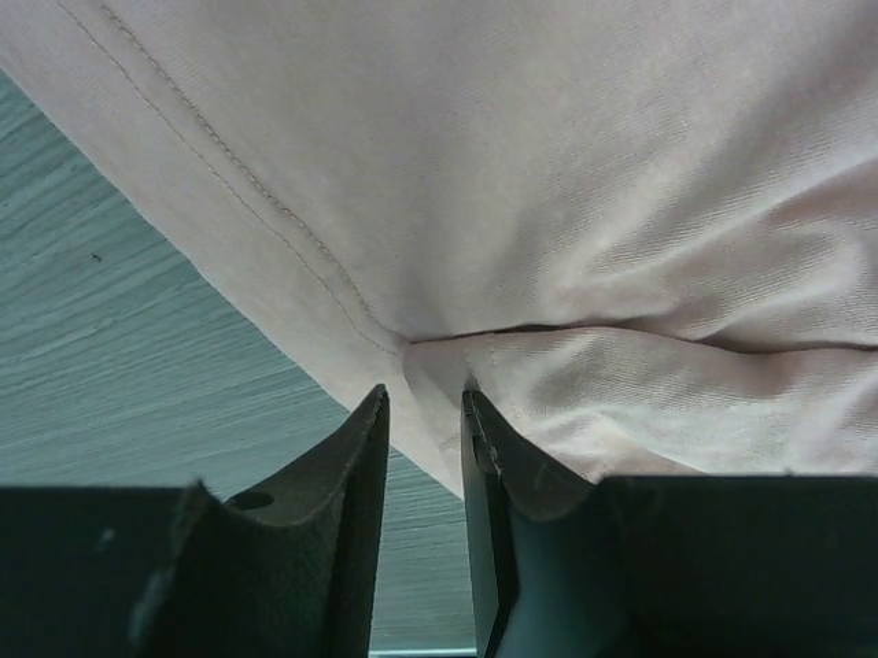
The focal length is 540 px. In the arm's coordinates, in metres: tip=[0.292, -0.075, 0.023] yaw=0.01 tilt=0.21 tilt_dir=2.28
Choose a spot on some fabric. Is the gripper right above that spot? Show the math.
Fabric: pixel (596, 209)
Going straight down, the gripper lands at: (430, 384)
Gap right in the image ~ 0.035 m
Gap up in the image ~ 0.059 m
Image right, in the arm's axes = (cos(yaw), sin(yaw)) = (cos(0.01), sin(0.01)) = (1.000, 0.010)
Image up, in the arm's axes = (-sin(yaw), cos(yaw)) = (-0.010, 1.000)
Move = gap right * image right + gap up * image up = 0.035 * (1.000, 0.010) + 0.059 * (-0.010, 1.000) = (0.034, 0.059) m
Goal = tip + move = (0.292, -0.075) + (0.034, 0.059) = (0.326, -0.016) m
Distance to move = sqrt(0.034**2 + 0.059**2) = 0.068 m
Lined up (within 0.02 m)? 0.068 >= 0.02, so no
